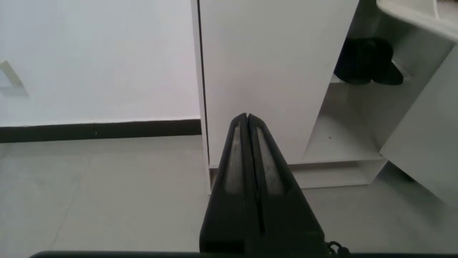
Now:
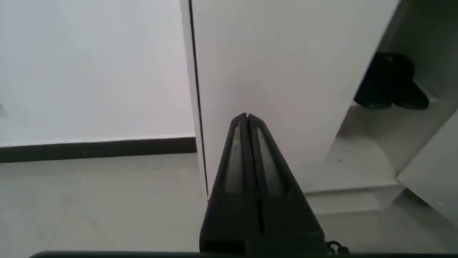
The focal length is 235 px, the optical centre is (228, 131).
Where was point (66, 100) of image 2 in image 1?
[82, 82]
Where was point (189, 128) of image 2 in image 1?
[194, 111]
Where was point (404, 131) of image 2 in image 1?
[385, 108]
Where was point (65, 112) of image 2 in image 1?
[80, 93]
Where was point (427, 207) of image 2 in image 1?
[409, 181]
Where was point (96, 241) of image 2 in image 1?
[109, 209]
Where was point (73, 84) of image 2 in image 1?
[88, 67]
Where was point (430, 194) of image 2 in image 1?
[406, 162]
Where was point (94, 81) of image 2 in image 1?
[107, 64]
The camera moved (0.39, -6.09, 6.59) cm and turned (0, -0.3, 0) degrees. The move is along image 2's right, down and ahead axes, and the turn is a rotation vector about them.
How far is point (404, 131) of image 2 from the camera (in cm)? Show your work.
In image 1: (385, 108)
Lens distortion: small
Without the rotation = (385, 108) rotated by (0, 0.3, 0) degrees = (387, 108)
Disparity in y = 108 - 131 = -23 px
Pixels from centre = 108 - 131 = -23 px
Depth = (focal length × move down - pixels from centre × move ahead) / disparity = (235 × (-6.09) - (-23) × 6.59) / (-23) = (-1431.15 - (-151.57)) / (-23) = -1279.58 / (-23) = 55.6 cm
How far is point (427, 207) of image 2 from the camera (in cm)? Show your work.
In image 1: (409, 181)
Lens distortion: small
Without the rotation = (409, 181) rotated by (0, 0.3, 0) degrees = (411, 181)
Disparity in y = 181 - 207 = -26 px
Pixels from centre = 181 - 131 = 50 px
Depth = (focal length × move down - pixels from centre × move ahead) / disparity = (235 × (-6.09) - 50 × 6.59) / (-26) = (-1431.15 - 329.5) / (-26) = -1760.65 / (-26) = 67.7 cm
